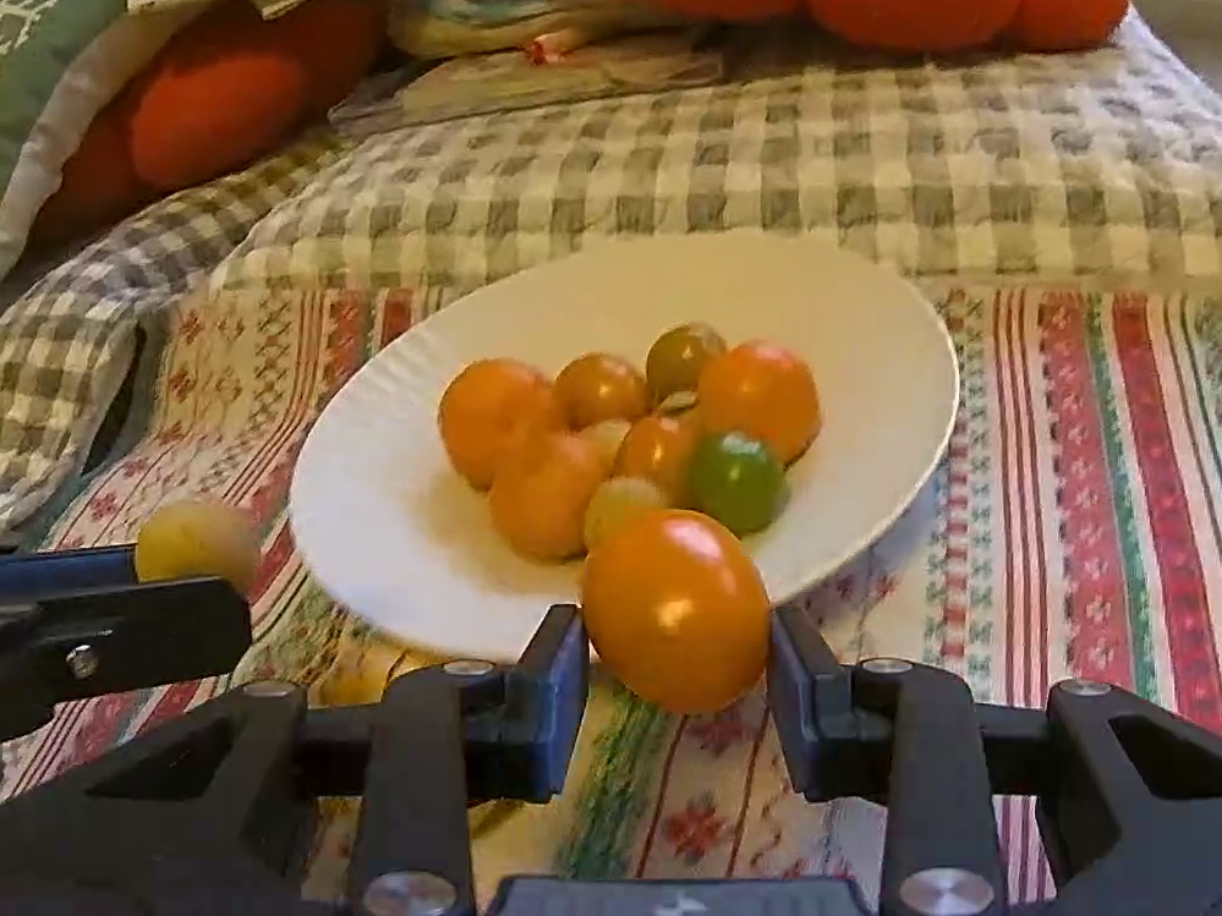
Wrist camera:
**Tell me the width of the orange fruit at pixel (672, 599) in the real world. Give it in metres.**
0.029 m

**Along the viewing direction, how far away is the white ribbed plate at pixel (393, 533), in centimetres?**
26.7 cm

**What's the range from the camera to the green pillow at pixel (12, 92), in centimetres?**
41.5 cm

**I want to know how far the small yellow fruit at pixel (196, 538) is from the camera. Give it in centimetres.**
15.9 cm

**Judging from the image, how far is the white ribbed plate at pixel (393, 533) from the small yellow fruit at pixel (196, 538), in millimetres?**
109 mm

